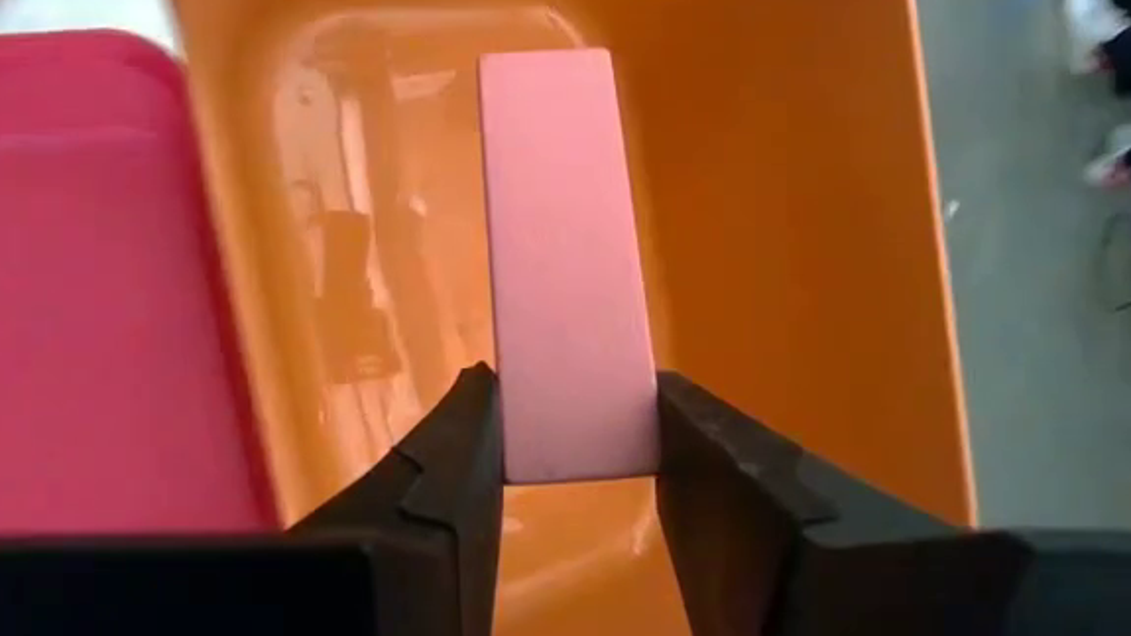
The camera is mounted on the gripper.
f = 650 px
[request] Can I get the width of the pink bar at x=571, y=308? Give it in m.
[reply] Looks like 0.023 metres.
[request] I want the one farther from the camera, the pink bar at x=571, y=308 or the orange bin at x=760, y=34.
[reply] My answer is the orange bin.
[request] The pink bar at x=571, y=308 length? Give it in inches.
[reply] around 2.8 inches
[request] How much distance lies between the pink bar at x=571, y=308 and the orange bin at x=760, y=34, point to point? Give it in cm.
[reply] My estimate is 16.0 centimetres.
